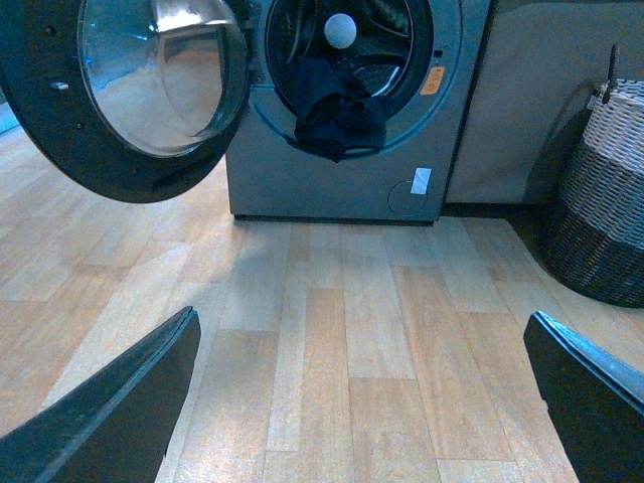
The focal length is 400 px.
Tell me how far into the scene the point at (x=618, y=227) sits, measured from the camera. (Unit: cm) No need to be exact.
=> approximately 89 cm
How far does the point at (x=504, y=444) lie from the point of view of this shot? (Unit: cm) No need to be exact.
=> approximately 65 cm
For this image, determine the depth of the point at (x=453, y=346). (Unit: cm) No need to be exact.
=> approximately 84 cm
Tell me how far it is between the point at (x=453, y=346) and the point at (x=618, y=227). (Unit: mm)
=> approximately 469 mm
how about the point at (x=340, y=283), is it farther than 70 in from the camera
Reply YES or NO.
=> NO
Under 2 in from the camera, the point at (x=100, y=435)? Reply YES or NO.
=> NO
